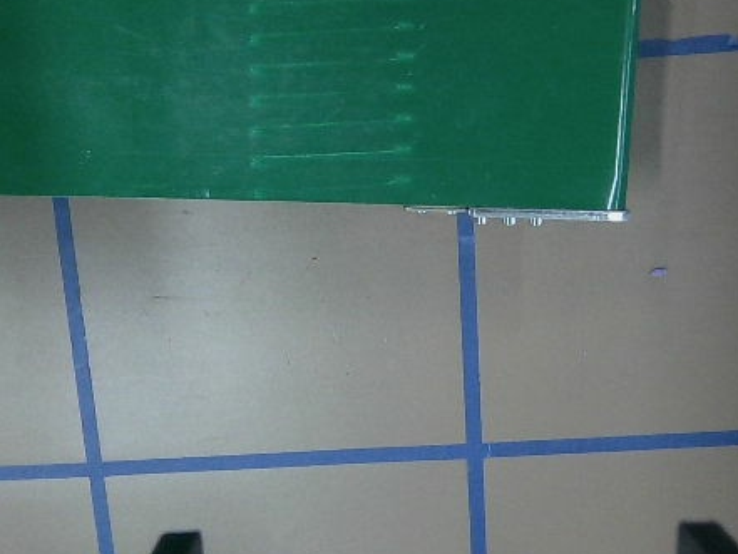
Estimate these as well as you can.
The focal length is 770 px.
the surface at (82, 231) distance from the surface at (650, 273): 34.8 cm
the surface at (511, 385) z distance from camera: 48.7 cm
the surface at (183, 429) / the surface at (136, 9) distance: 26.1 cm
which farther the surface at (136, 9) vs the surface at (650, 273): the surface at (650, 273)
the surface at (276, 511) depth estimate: 51.3 cm
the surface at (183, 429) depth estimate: 50.3 cm
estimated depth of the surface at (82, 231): 47.8 cm
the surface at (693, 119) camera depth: 44.7 cm
